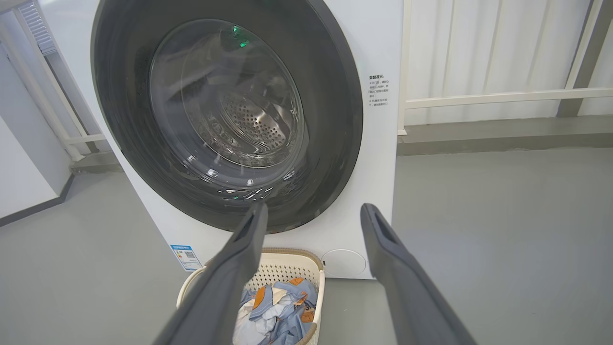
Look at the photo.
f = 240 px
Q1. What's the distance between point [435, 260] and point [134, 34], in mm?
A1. 800mm

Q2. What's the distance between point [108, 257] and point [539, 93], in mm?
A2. 1842mm

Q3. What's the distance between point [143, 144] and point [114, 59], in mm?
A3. 153mm

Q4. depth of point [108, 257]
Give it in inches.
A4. 31.6in

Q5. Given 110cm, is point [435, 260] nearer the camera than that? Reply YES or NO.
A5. YES

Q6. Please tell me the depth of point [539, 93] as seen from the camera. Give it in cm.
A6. 101.0cm

